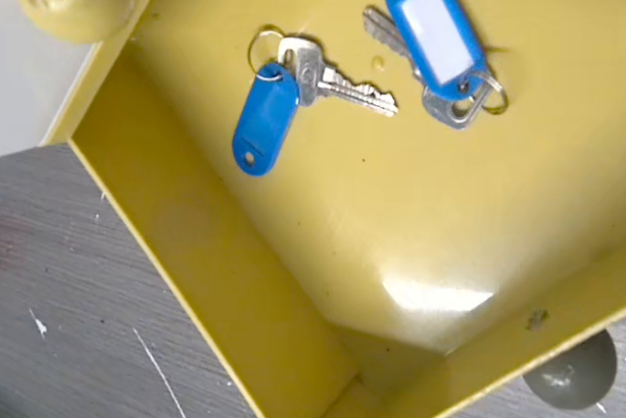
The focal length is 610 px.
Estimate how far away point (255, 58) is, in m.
0.255
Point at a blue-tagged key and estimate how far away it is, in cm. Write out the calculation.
Position in the image: (271, 101)
Edges: (245, 172), (285, 68)
Span in pixels = √((285 - 245)² + (172 - 68)²) = 111 px
True span ≈ 4.9 cm
Distance from the camera = focal length × true span / span in pixels = 610 × 4.9 / 111 = 26.9 cm
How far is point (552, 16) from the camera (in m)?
0.193
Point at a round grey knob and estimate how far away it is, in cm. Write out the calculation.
Position in the image: (577, 376)
Edges: (541, 398), (616, 356)
Span in pixels = √((616 - 541)² + (398 - 356)²) = 86 px
True span ≈ 2.5 cm
Distance from the camera = focal length × true span / span in pixels = 610 × 2.5 / 86 = 17.7 cm
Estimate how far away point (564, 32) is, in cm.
19.3
